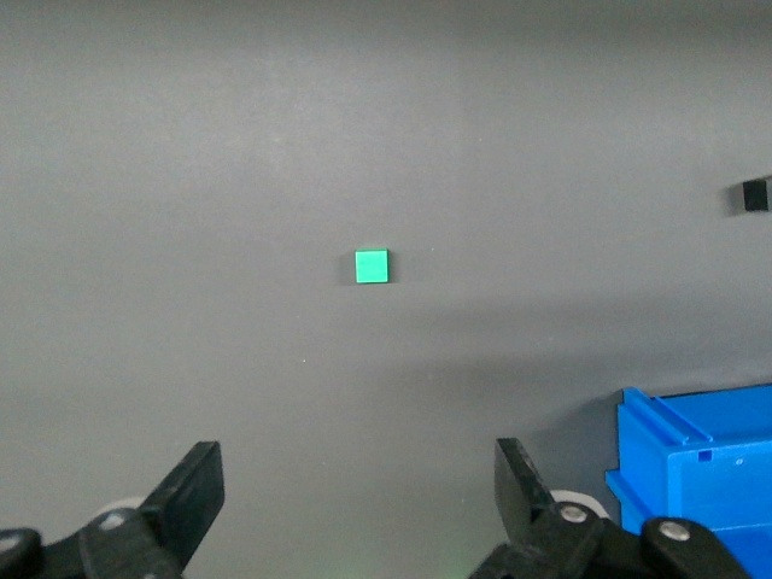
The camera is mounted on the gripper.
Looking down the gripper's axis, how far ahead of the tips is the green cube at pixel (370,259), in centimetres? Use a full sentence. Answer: Along the gripper's pointing direction, the green cube at pixel (370,259) lies ahead of the fingertips by 37.4 centimetres.
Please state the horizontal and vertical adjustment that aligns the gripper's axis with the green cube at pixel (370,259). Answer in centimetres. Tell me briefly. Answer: You'd move 1.2 centimetres left and 6.9 centimetres up.
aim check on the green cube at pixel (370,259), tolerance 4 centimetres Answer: Nope
